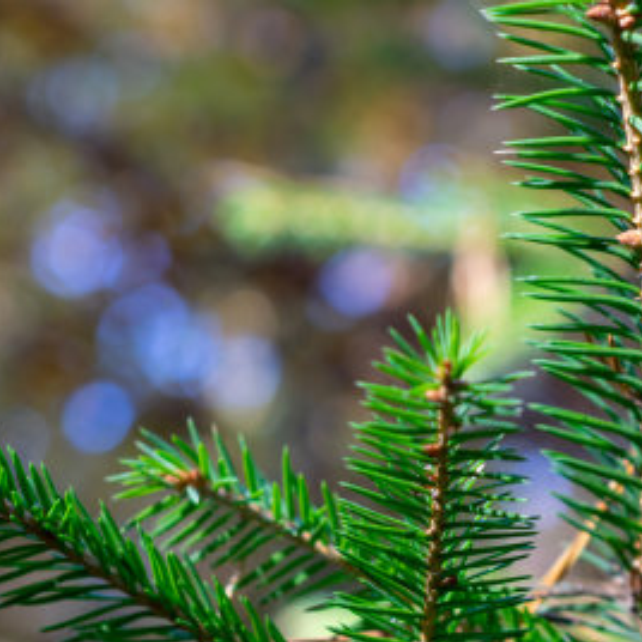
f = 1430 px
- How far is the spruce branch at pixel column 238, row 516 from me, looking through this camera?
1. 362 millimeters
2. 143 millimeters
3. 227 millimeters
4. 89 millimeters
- 3
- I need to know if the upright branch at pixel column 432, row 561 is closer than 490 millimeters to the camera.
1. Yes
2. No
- 1
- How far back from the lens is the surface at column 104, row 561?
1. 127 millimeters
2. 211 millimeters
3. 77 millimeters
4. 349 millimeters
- 2
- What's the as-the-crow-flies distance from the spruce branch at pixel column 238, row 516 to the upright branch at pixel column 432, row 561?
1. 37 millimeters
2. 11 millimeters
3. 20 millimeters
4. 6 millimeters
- 1
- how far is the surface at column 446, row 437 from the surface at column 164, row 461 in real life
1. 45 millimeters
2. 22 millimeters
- 1
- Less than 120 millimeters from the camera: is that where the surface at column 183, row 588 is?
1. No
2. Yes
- 1
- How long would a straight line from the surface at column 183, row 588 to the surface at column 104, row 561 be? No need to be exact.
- 13 millimeters
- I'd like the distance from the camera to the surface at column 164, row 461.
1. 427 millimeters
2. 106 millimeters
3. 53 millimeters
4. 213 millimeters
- 4
